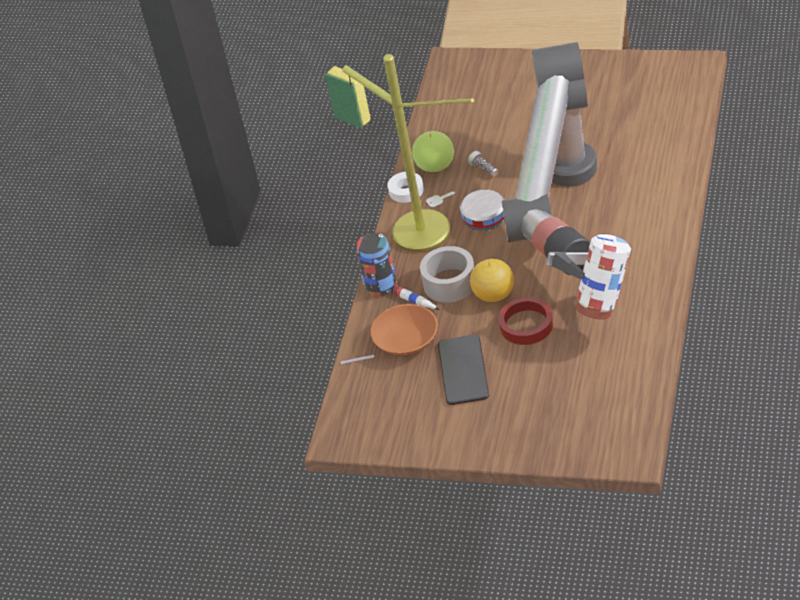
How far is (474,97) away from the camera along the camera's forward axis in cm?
415.1

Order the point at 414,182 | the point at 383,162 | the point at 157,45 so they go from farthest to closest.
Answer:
the point at 383,162
the point at 157,45
the point at 414,182

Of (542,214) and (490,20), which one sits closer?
(542,214)

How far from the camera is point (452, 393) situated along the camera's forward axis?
11.724ft

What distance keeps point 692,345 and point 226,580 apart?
121.1 centimetres

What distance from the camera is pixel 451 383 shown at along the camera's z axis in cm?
359.1

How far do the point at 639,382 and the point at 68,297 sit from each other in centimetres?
211.7

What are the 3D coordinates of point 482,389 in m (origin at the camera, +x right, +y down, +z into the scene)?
(0.143, 0.155, 3.570)

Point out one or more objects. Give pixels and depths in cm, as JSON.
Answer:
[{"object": "marker", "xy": [413, 297], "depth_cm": 374.6}, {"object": "bolt", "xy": [480, 162], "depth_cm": 397.5}]

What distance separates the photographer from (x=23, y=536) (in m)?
4.690

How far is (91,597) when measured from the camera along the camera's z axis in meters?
4.534

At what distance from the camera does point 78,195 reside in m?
5.521

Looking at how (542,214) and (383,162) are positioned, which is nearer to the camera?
(542,214)

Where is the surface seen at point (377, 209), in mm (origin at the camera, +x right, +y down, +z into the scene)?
(-58, -233, 5304)

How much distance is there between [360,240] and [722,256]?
1.526m

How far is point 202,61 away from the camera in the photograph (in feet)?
16.257

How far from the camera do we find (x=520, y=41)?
4964 millimetres

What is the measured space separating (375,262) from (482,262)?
19.2 centimetres
